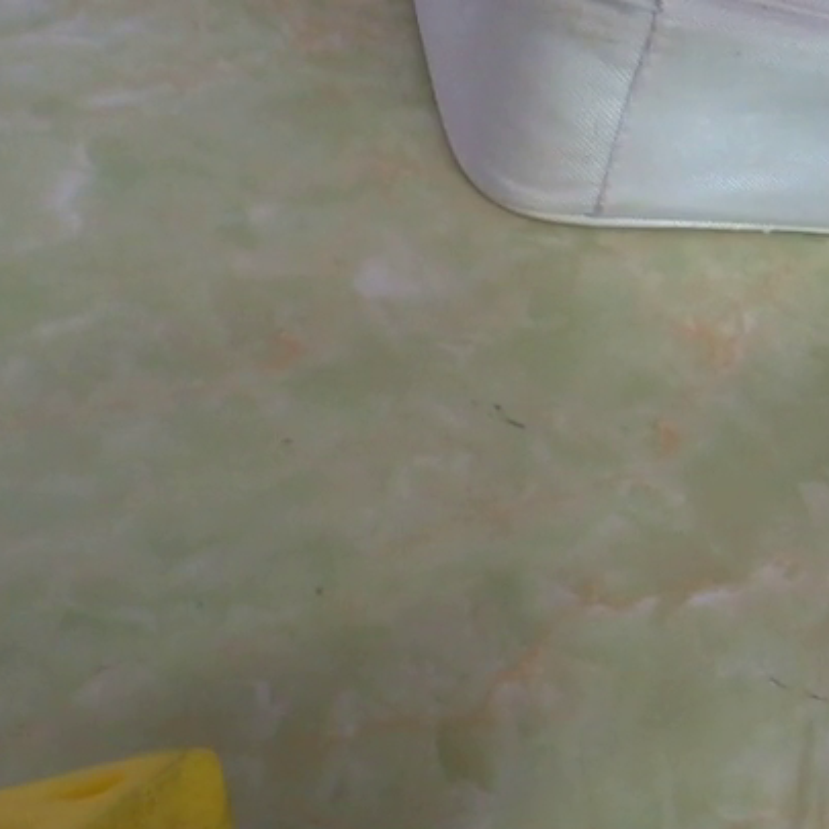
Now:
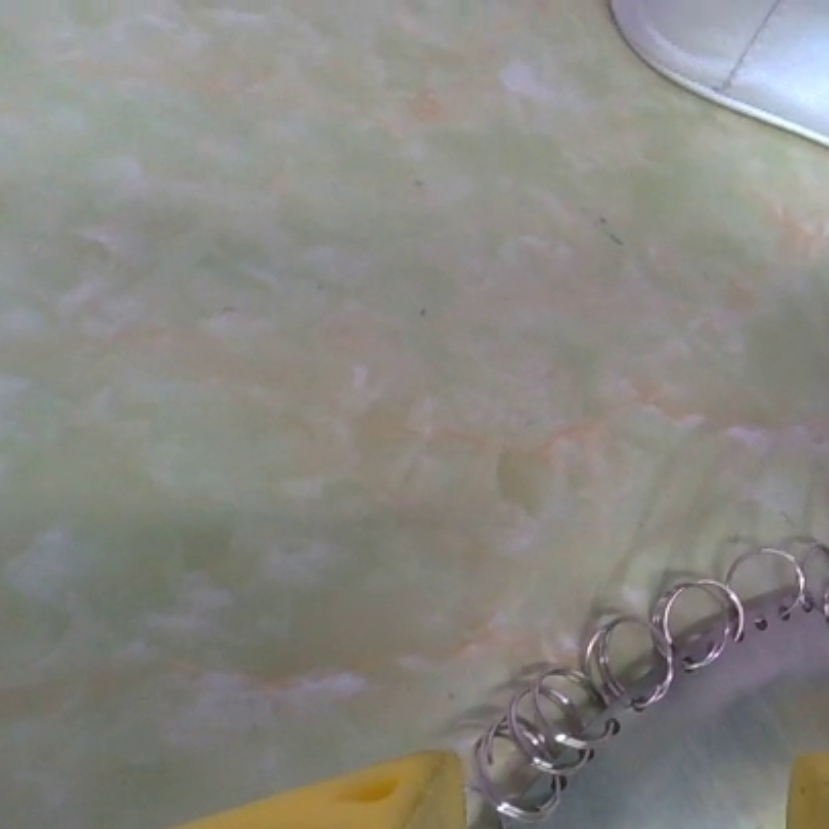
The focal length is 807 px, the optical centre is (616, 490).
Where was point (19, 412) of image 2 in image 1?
out of view
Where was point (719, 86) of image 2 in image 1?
[591, 211]
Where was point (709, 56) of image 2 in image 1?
[570, 188]
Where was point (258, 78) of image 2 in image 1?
[92, 387]
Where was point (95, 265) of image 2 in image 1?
out of view
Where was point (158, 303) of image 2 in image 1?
[21, 692]
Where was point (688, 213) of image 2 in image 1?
[590, 363]
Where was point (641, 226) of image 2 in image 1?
[541, 397]
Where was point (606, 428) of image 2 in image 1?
[550, 652]
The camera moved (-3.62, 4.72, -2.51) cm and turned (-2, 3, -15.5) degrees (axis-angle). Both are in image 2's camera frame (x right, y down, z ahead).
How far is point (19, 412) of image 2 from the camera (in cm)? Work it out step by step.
Match in image 1: out of view, so can't triangulate
Depth ≈ 17.6 cm
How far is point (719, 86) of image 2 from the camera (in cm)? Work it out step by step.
Match in image 1: (591, 211)
Lens distortion: small
With the camera's turn undone = (591, 211) rotated by (2, -3, 15.5) degrees = (629, 177)
Parallax in y = 177 − 86 = 91 px
Pixels from centre = 177 − 490 = -313 px
Depth = (focal length × move down − pixels from centre × move ahead) ÷ parallax = (807 × 4.72 − (-313) × (-2.51)) ÷ 91 = (3809.04 − 785.63) ÷ 91 = 3023.41 ÷ 91 = 33.2 cm
